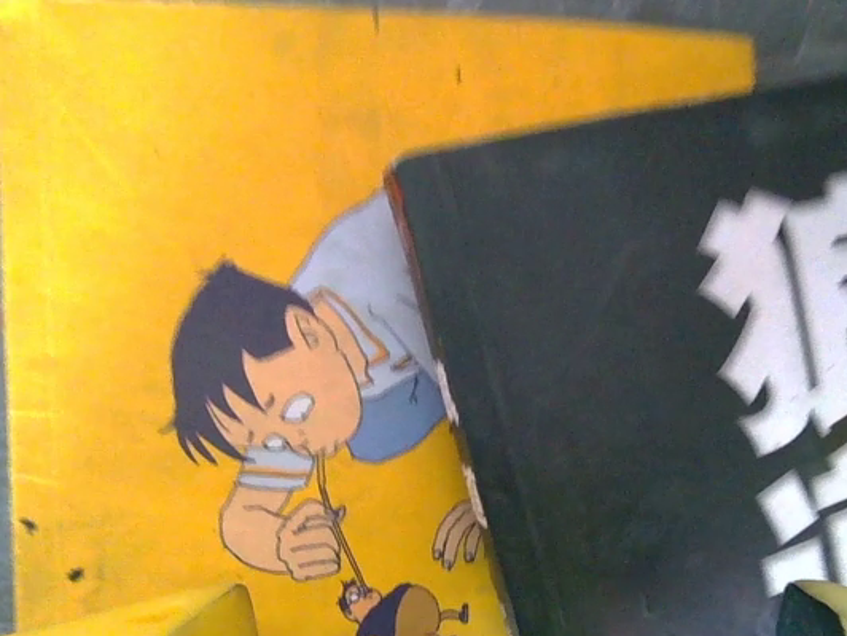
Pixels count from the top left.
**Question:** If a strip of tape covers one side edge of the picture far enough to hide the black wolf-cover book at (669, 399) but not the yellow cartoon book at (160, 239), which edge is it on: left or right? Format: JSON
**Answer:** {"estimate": "right"}

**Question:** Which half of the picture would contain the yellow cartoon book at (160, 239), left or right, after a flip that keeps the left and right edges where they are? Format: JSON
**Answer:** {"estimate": "left"}

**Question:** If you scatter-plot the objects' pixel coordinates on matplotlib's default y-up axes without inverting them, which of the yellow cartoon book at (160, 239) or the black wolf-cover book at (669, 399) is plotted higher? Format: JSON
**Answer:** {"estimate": "the black wolf-cover book"}

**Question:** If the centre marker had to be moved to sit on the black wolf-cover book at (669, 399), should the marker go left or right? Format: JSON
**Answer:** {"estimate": "right"}

